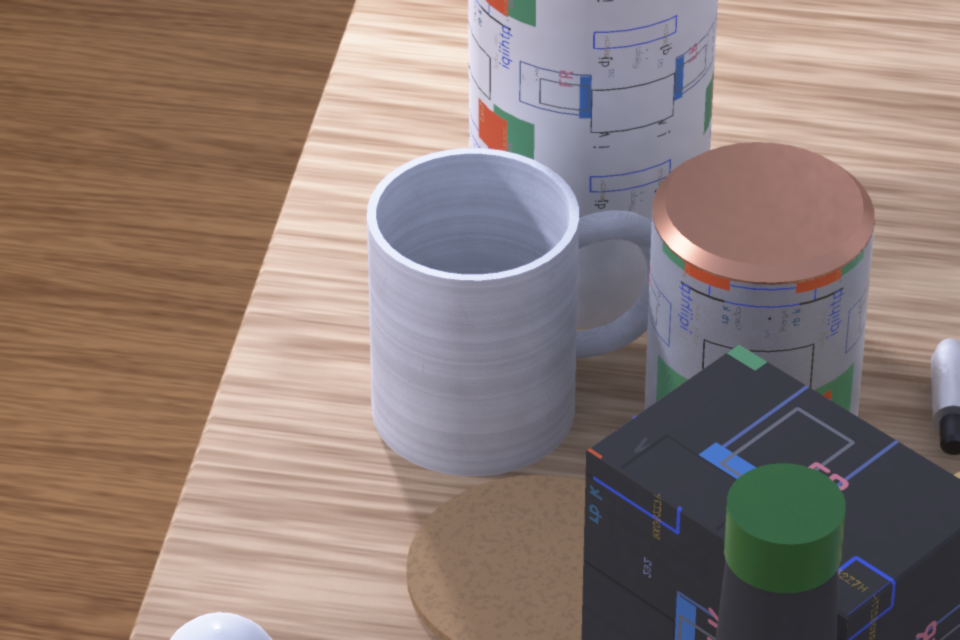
> How far from the mug at column 483, row 335 is the can at column 760, row 268, in metres? Number only.
0.10
> What's the actual width across the mug, in metres? Number only.
0.10
